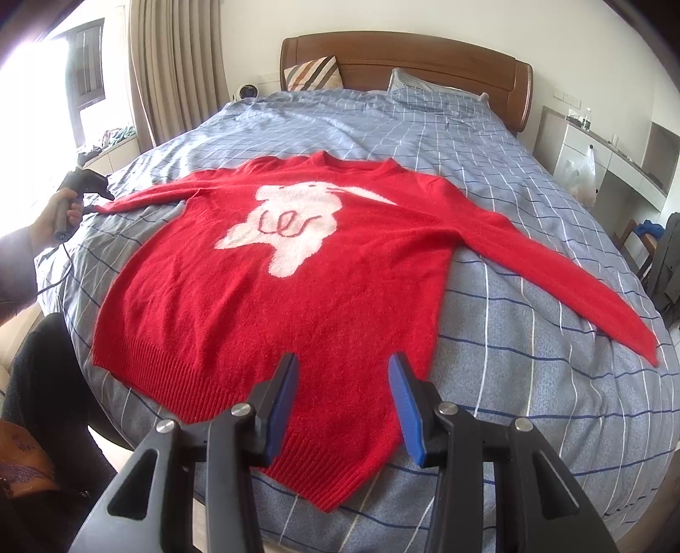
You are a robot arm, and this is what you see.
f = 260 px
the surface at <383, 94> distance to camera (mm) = 1228
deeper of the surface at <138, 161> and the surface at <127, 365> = surface at <138, 161>
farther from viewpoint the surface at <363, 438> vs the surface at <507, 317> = surface at <507, 317>
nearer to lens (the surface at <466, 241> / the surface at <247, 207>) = surface at <466, 241>
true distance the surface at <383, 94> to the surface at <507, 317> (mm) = 1594
